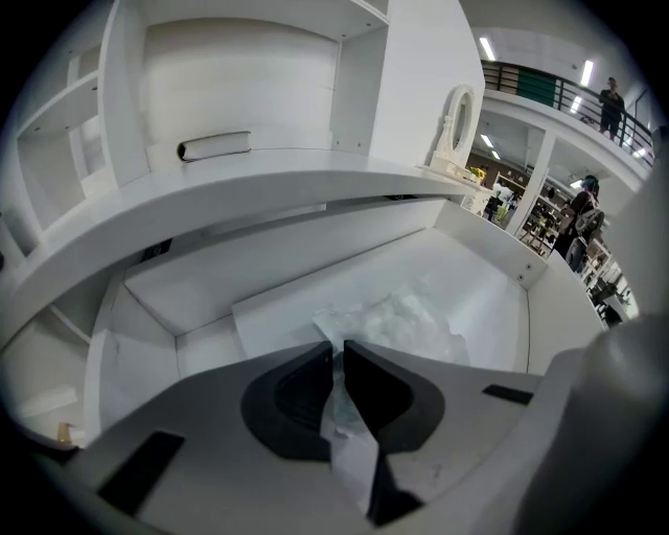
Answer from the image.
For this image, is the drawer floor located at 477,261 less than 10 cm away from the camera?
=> no
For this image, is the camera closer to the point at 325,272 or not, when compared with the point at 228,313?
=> no
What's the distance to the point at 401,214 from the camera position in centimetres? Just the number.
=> 23.5
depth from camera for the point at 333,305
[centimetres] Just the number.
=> 14.7
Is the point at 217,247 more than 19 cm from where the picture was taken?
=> no
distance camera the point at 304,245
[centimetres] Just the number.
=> 14.9
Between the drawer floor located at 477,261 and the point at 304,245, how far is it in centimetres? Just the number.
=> 32.7
